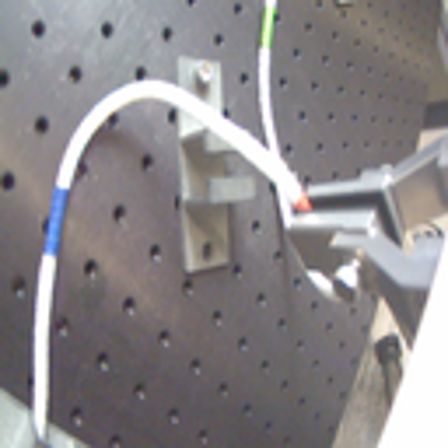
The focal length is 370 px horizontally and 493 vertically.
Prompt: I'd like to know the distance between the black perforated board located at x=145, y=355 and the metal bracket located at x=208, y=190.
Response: 2.8in

